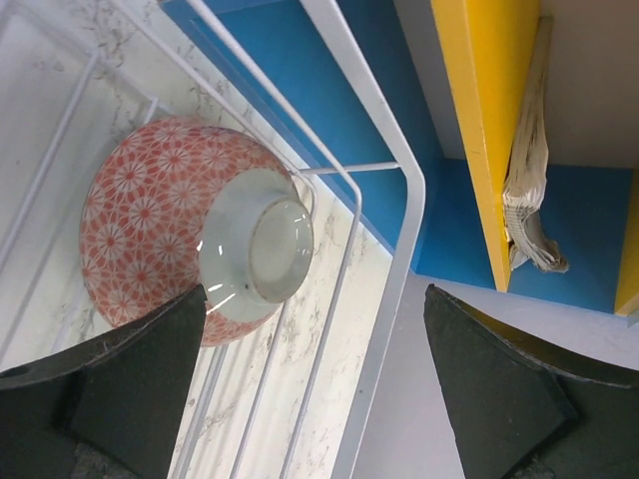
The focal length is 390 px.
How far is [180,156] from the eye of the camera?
0.16 meters

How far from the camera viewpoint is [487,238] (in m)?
0.36

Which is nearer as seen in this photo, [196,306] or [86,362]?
[86,362]

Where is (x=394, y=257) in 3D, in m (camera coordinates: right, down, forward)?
(0.044, 0.010, 0.223)

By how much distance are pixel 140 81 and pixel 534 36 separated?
340 mm

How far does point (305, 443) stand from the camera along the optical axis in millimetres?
403

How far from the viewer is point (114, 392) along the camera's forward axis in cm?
8.3

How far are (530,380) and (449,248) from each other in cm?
53.8

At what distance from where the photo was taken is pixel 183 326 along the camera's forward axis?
125 millimetres

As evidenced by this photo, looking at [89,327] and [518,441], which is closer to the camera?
[518,441]

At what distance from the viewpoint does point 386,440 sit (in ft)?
1.85

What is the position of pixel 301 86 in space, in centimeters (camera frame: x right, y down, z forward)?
(-1.2, -11.1, 28.0)

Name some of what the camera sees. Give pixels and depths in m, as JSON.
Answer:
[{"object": "red-patterned bowl", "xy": [140, 211], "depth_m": 0.150}, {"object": "folded newspaper", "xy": [529, 200], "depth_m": 0.311}, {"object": "dish rack", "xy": [399, 249], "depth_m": 0.223}]

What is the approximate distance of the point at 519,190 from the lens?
0.31 metres

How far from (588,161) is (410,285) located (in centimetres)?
30.0

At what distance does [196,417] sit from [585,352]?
488 millimetres

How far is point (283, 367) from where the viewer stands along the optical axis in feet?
1.13

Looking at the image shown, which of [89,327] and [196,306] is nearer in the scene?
[196,306]
